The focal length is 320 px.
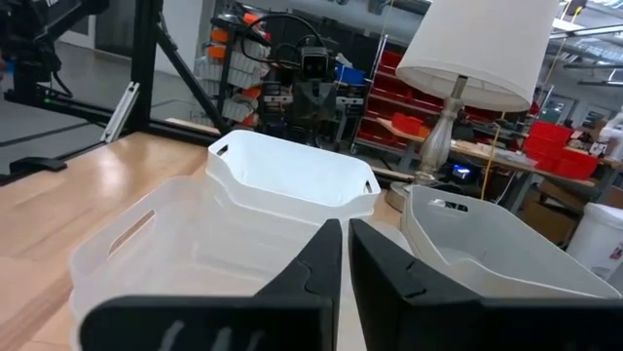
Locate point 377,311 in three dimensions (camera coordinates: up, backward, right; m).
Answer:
(-0.031, -0.073, 0.015)

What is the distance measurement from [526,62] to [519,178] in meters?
2.92

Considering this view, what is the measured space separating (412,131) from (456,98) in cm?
223.2

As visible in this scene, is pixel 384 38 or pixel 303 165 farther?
pixel 384 38

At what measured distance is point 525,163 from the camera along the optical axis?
261.0 centimetres

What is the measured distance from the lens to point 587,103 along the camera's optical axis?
436.3 cm

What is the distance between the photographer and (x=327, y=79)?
552 mm

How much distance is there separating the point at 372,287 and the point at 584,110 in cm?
581.3

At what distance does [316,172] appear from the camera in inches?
18.02

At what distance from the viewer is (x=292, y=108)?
543 mm

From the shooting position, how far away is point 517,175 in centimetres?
296.3

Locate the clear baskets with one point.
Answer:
(185, 258)

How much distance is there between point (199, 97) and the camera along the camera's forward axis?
70.5 centimetres

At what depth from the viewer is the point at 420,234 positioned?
337 mm

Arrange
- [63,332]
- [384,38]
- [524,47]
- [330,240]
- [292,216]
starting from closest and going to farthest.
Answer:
[330,240] < [63,332] < [292,216] < [524,47] < [384,38]

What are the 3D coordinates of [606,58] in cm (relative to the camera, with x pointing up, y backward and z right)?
(163.2, -430.8, 404.5)

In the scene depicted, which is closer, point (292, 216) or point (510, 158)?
point (292, 216)

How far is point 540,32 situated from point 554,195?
3323mm
